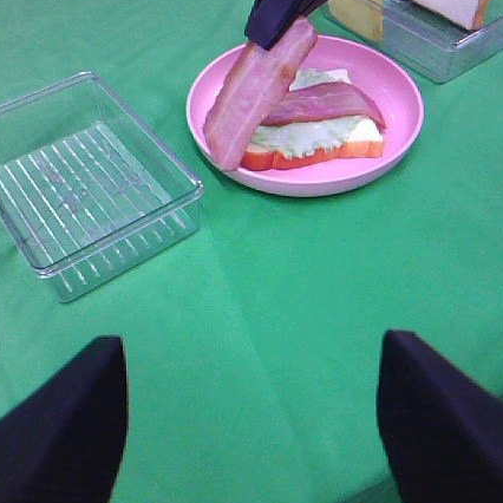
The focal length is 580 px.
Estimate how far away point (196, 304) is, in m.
0.426
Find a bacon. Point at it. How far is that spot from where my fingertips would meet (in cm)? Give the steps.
Where the fingertips would meet: at (248, 374), depth: about 12.1 cm
Bacon: at (260, 76), depth: about 43.1 cm
Ahead = object depth - fingertip depth = 43.1 - 12.1 = 31.0 cm
Right of the fingertips: about 0.8 cm
Down from the fingertips: about -13.9 cm
Straight-line distance = sqrt(ahead^2 + right^2 + down^2) = sqrt(31.0^2 + 0.8^2 + (-13.9)^2) = 34.0 cm
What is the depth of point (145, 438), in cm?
36.3
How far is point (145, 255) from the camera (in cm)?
44.8
